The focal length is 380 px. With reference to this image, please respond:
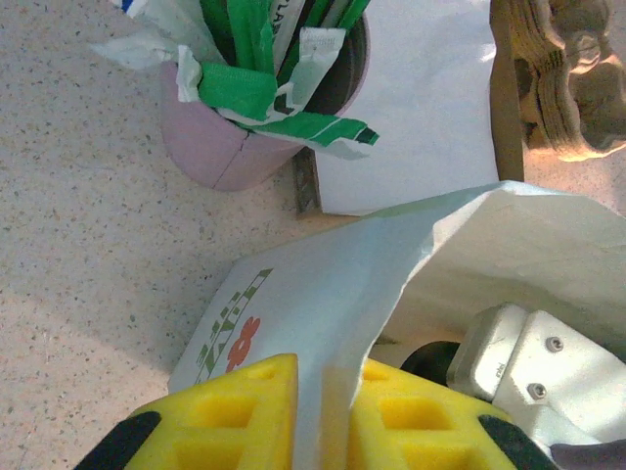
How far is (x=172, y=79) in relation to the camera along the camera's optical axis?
169mm

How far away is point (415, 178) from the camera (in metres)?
0.352

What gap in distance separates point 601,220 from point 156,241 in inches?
11.06

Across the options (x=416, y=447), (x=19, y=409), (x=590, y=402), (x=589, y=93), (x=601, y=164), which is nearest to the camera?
(x=416, y=447)

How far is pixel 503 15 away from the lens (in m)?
0.375

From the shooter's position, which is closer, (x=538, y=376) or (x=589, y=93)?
(x=538, y=376)

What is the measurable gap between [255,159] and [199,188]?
0.117 m

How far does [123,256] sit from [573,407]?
289 millimetres

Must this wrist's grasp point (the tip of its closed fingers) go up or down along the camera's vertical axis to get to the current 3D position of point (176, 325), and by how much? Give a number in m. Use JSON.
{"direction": "down", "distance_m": 0.038}

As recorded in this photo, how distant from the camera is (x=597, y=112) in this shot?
417 mm

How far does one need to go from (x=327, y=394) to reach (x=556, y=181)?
48.7 cm

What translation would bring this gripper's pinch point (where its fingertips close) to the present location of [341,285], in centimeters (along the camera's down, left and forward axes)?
(-1.9, -0.7, 1.8)

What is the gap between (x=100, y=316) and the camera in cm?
28.2

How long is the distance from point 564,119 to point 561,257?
12.24 inches

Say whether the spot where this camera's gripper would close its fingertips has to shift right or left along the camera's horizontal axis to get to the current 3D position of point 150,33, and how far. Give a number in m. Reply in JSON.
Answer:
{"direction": "left", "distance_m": 0.055}

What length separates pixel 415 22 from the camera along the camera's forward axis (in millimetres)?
350

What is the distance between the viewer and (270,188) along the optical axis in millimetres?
334

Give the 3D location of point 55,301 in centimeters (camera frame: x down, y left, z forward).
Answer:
(4.8, 18.7, 27.3)

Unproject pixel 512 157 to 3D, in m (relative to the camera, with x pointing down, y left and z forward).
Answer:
(-0.076, -0.196, 0.373)

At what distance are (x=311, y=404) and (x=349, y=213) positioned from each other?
0.236 m

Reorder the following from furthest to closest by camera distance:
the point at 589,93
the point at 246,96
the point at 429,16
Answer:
the point at 589,93, the point at 429,16, the point at 246,96

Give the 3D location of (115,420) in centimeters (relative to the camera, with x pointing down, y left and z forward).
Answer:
(13.9, 14.7, 28.2)

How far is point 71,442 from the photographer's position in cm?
27.1

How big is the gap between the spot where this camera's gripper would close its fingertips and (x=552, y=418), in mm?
81

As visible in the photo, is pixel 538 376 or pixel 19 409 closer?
pixel 538 376

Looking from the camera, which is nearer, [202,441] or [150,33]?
[202,441]

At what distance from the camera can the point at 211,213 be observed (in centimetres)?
31.5
